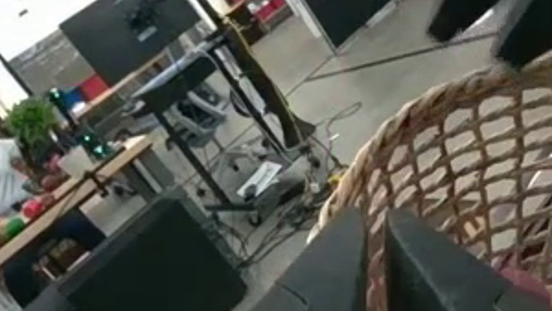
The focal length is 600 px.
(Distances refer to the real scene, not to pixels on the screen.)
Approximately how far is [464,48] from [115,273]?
2385 mm

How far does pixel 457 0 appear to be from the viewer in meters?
0.225

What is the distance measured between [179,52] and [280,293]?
3.525 m

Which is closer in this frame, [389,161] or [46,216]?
[389,161]

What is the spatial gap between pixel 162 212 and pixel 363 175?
7.410 feet

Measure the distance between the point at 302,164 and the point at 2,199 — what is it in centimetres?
159.9

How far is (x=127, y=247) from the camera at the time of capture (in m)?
2.452

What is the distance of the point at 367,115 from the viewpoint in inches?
142.57

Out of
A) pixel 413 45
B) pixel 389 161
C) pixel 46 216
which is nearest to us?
pixel 389 161

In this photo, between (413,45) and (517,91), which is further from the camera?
(413,45)

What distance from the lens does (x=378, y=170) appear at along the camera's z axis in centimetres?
34.1

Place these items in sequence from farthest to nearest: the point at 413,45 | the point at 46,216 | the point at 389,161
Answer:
the point at 413,45 → the point at 46,216 → the point at 389,161

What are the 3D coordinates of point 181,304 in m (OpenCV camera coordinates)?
(-0.387, 0.615, 2.539)

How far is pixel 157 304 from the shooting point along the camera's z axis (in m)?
2.491

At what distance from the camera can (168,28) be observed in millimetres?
3379

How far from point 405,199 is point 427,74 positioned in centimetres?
333.5

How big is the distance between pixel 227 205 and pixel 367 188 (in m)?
3.080

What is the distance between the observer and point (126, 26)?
3314mm

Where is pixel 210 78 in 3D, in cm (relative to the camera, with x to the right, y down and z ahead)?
(-38.5, -46.9, 361.8)

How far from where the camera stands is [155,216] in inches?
99.00

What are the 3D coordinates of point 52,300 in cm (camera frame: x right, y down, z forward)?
(-92.4, 60.2, 257.8)

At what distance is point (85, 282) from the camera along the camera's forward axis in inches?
93.57

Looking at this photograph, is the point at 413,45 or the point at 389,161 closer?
the point at 389,161
